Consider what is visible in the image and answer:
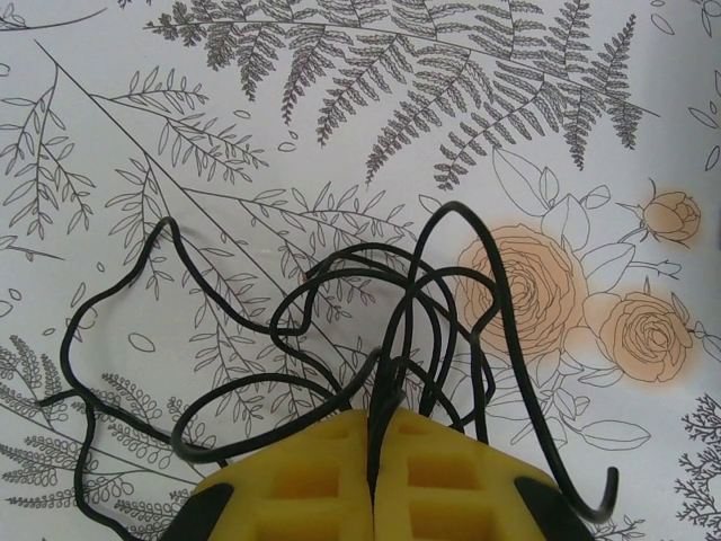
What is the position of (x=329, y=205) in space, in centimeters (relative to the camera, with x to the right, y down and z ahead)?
(-1.0, -1.9, 12.8)

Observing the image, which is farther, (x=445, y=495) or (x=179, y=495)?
(x=179, y=495)

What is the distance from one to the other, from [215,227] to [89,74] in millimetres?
61

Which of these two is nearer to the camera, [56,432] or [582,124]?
[56,432]

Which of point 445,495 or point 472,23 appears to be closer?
point 445,495

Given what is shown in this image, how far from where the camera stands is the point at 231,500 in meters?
0.060

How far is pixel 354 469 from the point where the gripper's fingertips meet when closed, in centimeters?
2.7

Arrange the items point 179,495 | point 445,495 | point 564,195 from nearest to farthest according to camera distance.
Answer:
1. point 445,495
2. point 179,495
3. point 564,195

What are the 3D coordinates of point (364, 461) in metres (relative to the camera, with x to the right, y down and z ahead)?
(0.000, 0.030, 0.069)

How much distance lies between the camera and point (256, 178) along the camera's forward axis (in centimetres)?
12.8

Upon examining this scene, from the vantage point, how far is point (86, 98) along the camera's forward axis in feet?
0.419

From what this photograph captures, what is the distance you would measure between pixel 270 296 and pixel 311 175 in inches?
1.48

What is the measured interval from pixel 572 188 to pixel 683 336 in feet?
0.181

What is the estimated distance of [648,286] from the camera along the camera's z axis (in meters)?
0.133

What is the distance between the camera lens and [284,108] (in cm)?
13.2

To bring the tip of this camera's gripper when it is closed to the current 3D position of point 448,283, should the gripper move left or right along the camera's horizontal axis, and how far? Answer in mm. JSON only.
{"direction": "right", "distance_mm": 23}

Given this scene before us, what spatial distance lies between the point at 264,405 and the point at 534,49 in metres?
0.140

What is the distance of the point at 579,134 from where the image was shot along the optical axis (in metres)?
0.139

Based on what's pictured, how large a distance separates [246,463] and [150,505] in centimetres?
6.2

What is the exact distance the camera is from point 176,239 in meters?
0.122

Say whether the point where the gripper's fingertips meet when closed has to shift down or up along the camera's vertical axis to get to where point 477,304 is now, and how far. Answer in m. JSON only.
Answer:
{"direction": "up", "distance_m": 0.025}

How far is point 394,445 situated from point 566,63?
0.135 m

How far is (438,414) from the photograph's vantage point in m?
0.121

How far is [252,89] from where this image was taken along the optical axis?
13.3 cm

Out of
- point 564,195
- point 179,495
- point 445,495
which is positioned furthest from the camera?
point 564,195

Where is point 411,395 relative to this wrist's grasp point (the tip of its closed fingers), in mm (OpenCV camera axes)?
(11, 0, 27)

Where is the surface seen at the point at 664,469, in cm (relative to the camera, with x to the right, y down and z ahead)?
(8.5, 5.6, 12.3)
